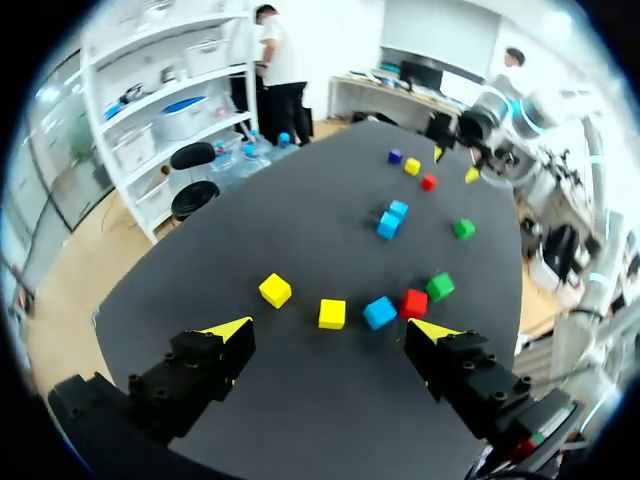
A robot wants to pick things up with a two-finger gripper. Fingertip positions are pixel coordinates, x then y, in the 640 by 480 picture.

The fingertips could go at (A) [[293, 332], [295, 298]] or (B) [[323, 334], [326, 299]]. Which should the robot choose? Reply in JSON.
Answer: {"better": "B", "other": "misses"}

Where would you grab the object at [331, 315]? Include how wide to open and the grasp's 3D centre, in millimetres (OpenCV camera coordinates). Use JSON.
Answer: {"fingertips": [[311, 315], [350, 318]], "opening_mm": 52, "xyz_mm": [3, 95, 266]}

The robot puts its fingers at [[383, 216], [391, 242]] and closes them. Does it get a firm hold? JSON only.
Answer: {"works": true}

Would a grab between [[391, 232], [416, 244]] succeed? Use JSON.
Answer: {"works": false, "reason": "finger_hits_object"}

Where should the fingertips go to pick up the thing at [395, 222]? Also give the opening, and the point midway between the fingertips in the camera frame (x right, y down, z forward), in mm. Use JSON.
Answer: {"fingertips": [[374, 223], [399, 235]], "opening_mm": 52, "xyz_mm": [104, -28, 373]}

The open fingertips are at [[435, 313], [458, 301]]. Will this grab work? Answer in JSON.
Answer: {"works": false, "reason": "misses"}

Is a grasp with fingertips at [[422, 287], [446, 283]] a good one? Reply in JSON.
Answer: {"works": true}

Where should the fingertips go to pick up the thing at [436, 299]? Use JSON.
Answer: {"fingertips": [[423, 279], [445, 306]]}

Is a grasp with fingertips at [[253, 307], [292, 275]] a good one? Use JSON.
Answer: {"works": true}

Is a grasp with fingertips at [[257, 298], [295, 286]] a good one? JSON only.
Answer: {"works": true}

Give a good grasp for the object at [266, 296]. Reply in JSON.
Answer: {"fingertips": [[260, 308], [291, 280]]}

